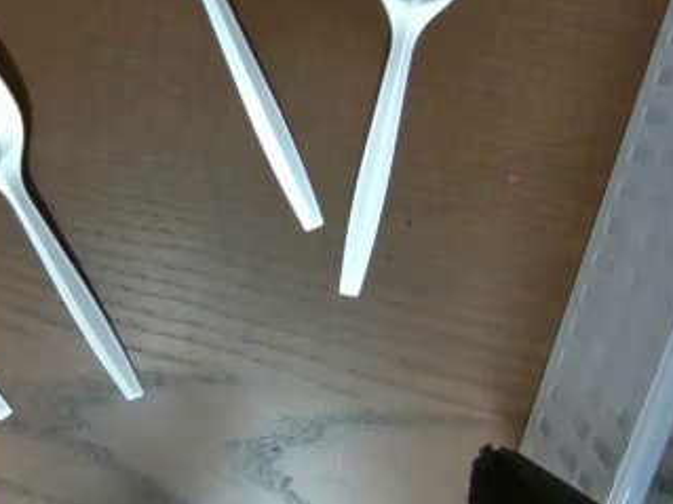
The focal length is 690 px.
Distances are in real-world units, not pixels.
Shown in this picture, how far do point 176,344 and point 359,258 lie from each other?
8.2 centimetres

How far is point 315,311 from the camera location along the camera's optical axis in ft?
0.917

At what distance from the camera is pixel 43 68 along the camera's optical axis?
246 mm

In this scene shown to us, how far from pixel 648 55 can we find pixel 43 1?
0.224 meters

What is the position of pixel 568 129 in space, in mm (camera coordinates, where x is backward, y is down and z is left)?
(-274, -46, -84)

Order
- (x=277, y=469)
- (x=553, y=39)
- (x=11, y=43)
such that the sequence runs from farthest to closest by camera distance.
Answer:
(x=277, y=469) > (x=553, y=39) > (x=11, y=43)

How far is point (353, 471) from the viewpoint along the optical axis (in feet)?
0.976

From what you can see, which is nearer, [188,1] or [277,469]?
[188,1]

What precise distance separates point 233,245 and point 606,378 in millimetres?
138

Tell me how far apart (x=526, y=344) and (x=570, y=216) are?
0.054 meters

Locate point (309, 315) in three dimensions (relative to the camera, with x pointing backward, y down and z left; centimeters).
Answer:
(-28.0, 2.5, 1.2)

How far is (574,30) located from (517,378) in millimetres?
136

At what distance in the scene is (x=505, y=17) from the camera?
0.262m

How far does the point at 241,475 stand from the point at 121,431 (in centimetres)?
5.5

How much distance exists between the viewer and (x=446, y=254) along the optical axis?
280 millimetres

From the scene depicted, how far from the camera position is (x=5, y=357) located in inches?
10.64

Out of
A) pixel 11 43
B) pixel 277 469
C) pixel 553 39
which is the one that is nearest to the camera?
pixel 11 43

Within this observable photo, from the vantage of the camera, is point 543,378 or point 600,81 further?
point 543,378

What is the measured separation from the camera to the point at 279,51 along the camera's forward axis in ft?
0.837

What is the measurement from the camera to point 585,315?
0.913ft

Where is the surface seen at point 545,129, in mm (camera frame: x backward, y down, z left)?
(-273, -46, -76)

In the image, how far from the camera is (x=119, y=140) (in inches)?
10.06
